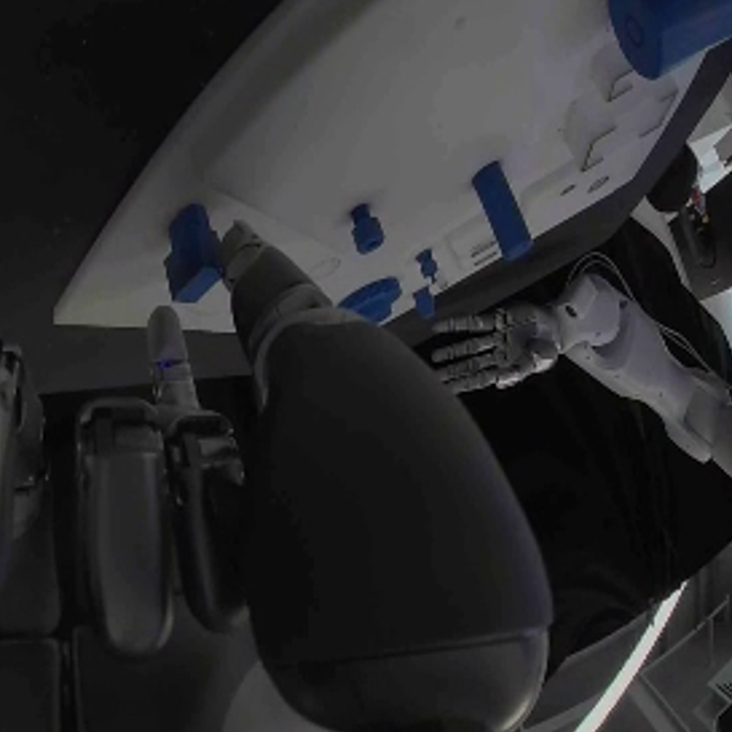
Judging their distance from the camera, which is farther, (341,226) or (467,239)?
(467,239)

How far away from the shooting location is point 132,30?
0.201ft

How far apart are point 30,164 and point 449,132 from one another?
0.482 feet

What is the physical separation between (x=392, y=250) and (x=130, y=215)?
185 mm

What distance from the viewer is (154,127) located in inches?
3.51

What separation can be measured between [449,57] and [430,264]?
19.8cm

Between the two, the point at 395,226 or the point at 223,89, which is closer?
the point at 223,89

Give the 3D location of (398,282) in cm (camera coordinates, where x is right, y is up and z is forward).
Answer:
(3.0, 5.8, 32.1)

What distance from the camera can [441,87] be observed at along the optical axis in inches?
4.17

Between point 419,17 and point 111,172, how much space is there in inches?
4.03

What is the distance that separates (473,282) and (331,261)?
1.065 feet

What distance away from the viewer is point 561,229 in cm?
44.1

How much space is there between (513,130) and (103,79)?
0.525 ft

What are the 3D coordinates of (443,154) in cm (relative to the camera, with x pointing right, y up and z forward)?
(3.5, 6.9, 14.3)

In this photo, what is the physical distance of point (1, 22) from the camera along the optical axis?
0.120 ft

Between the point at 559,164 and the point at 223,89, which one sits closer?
the point at 223,89

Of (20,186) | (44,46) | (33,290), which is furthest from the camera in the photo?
(33,290)

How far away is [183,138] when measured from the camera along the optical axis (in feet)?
0.301

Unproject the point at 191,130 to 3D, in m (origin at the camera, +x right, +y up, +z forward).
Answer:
(-0.049, 0.058, 0.091)

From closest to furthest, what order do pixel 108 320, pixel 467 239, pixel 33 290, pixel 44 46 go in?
pixel 44 46 < pixel 33 290 < pixel 108 320 < pixel 467 239

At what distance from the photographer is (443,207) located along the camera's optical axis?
190 millimetres

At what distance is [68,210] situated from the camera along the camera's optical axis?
0.303 ft

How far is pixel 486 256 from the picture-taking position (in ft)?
1.161
